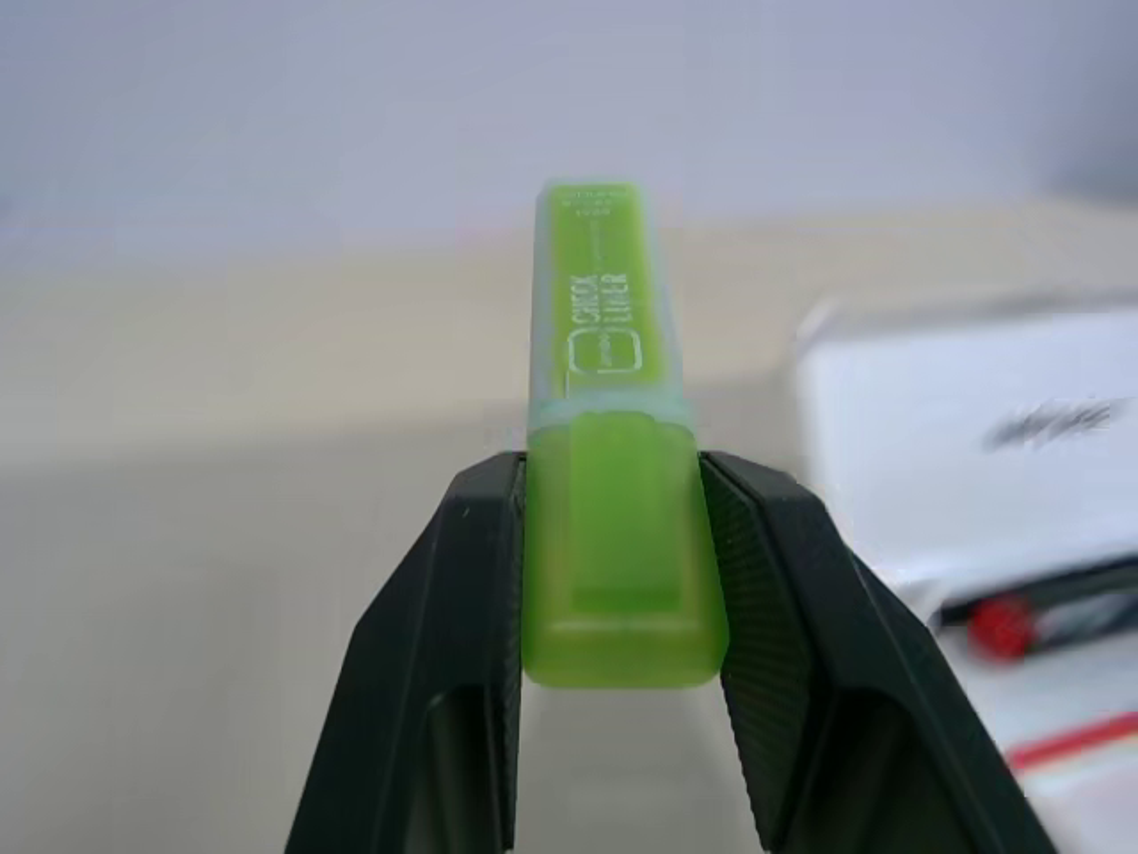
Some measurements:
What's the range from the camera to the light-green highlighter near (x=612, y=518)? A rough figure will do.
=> 9 centimetres
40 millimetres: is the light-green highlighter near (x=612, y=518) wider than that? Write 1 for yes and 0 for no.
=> 0
